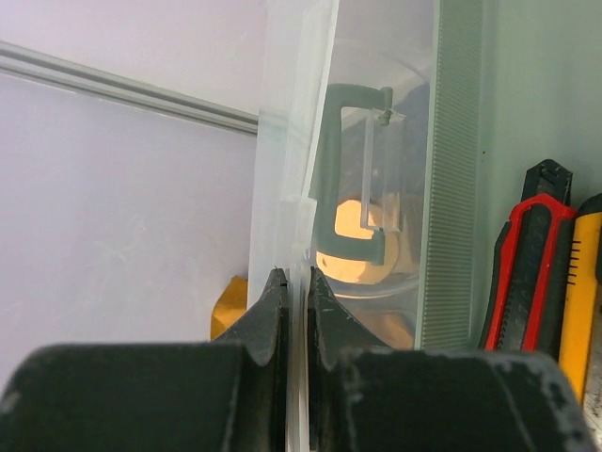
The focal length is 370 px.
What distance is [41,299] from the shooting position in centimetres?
47.8

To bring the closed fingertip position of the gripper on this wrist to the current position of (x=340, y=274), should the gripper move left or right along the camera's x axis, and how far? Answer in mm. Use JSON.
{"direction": "right", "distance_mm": 32}

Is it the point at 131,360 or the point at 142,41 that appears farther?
the point at 142,41

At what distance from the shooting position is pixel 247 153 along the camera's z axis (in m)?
0.678

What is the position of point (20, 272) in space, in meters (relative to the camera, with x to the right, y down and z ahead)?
(-0.370, 0.059, 0.470)

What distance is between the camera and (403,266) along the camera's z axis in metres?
0.319

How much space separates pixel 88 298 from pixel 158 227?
138mm

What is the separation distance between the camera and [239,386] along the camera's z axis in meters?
0.036

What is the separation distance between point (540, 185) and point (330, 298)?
21.9 cm

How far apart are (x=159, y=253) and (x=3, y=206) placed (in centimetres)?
20.2

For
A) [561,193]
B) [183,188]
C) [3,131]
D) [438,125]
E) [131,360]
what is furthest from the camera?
[183,188]

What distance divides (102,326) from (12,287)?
0.118 m

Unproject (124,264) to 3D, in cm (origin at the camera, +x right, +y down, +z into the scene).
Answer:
(-26.8, 5.4, 53.9)

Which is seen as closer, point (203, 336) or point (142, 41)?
point (142, 41)

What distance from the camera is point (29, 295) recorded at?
1.548ft

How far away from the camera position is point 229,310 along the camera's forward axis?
0.560m

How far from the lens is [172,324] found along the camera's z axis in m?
0.564

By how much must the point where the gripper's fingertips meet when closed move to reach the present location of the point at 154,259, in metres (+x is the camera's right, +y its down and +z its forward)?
(-0.231, 0.030, 0.415)

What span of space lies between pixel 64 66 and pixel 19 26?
0.196 feet

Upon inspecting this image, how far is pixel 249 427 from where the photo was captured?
1.76 inches

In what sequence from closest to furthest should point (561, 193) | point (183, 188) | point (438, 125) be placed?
point (561, 193) → point (438, 125) → point (183, 188)

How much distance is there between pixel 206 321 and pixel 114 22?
44.3 centimetres

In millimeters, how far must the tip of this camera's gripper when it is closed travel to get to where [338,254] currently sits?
174

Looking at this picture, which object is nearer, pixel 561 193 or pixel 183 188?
pixel 561 193

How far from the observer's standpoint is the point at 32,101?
0.502m

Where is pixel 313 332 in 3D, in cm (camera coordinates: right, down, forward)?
(0.2, 2.4, 8.2)

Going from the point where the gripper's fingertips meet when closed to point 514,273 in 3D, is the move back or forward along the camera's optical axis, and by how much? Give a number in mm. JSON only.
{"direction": "forward", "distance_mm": 111}
